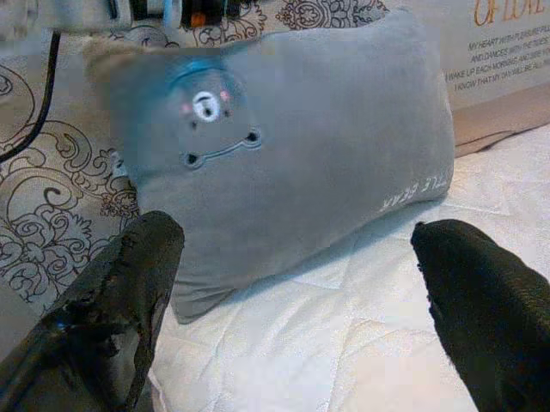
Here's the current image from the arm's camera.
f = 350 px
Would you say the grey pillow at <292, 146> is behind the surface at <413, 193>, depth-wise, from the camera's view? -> No.
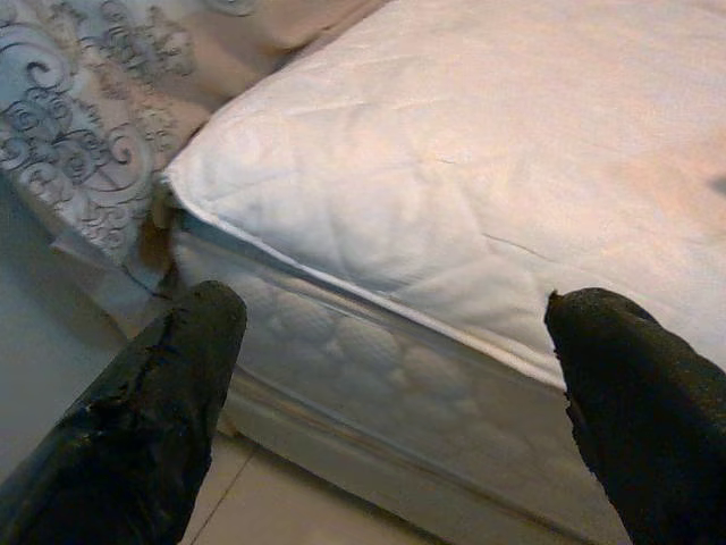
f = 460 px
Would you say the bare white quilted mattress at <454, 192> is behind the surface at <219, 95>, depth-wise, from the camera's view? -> No.
